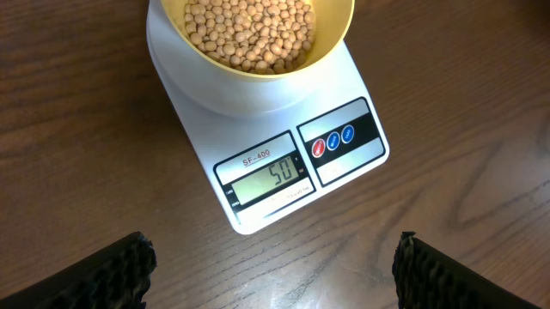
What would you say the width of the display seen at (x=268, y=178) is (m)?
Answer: 0.019 metres
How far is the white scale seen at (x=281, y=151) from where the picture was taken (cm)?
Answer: 22.5 centimetres
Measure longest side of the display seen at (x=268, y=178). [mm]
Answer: 52 millimetres
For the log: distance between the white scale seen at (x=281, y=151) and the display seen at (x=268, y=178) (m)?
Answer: 0.024 metres
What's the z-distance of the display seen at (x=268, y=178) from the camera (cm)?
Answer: 22.3 centimetres
